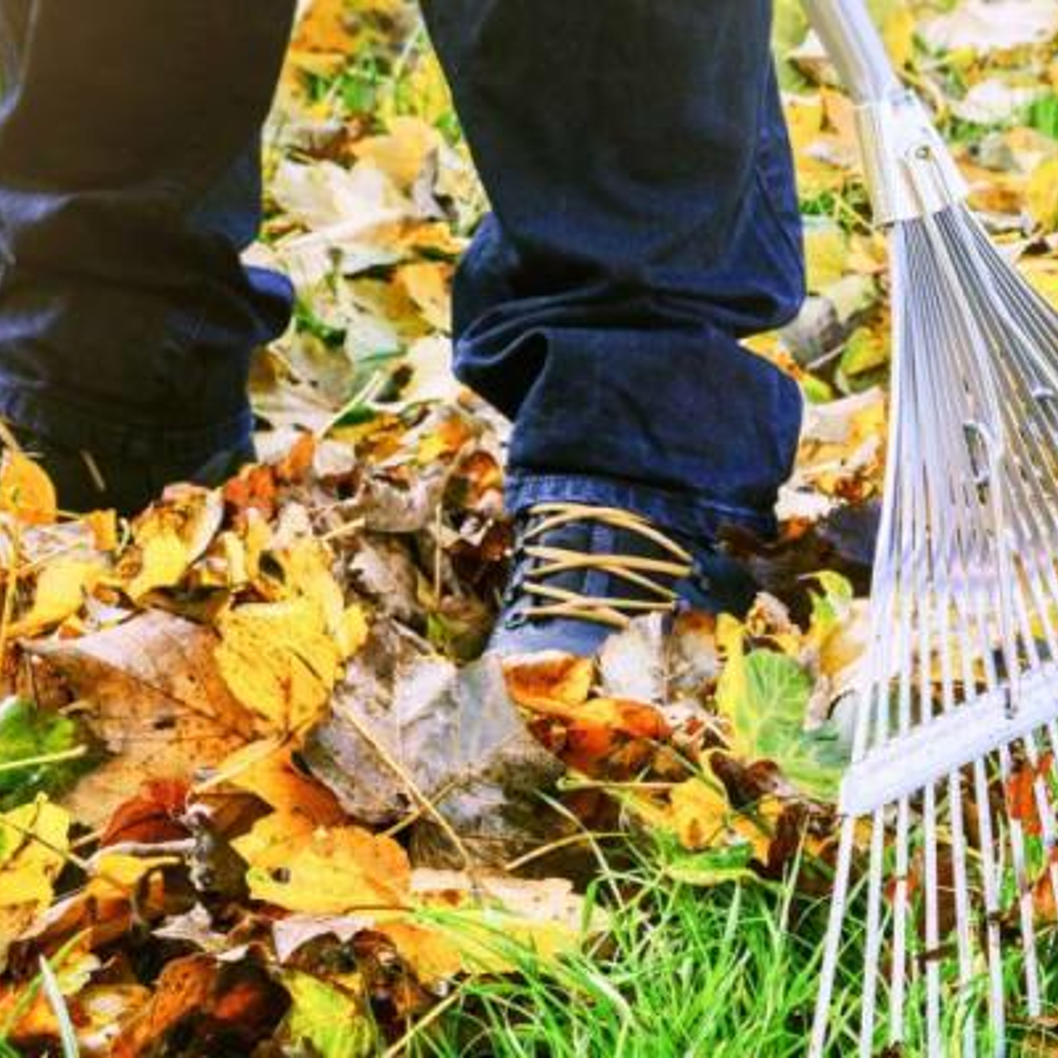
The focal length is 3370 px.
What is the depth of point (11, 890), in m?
1.655
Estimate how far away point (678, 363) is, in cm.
199.6
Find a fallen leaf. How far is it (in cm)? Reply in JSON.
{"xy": [435, 752], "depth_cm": 169.8}
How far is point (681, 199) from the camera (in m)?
1.964
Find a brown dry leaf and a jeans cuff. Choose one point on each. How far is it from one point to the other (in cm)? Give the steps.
Brown dry leaf: pixel (146, 704), depth ≈ 175.9 cm
Jeans cuff: pixel (96, 424), depth ≈ 219.9 cm
Gap in the image plane ≈ 20.5 cm
Depth gap = 219.9 − 175.9 = 44.0 cm
Total distance = √(gap in the image plane² + depth gap²) = √(20.5² + 44.0²) = 48.5 cm
